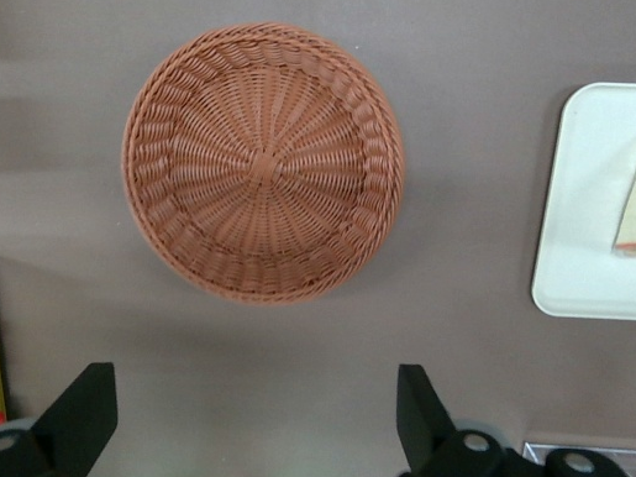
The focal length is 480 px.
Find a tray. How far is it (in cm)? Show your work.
Position in the image: (589, 236)
Opposite edges: (609, 318), (616, 85)
Span in the image = sqrt((616 - 609)**2 + (318 - 85)**2) = 233 px
Physical span ~ 26.9 cm
Depth = focal length * physical span / span in the image = 480 * 26.9 / 233 = 55.4 cm
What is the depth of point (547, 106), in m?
0.512
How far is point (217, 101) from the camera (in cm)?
52.2
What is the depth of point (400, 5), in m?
0.496
